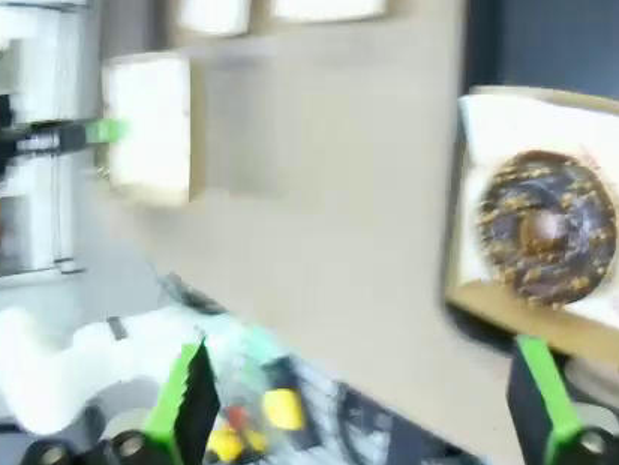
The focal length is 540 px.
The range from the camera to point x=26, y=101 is 3508 mm.
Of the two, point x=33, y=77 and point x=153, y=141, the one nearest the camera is point x=153, y=141.
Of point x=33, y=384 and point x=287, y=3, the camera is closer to point x=287, y=3.
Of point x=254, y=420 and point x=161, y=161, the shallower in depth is point x=161, y=161.
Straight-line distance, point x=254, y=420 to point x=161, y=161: 553 mm.
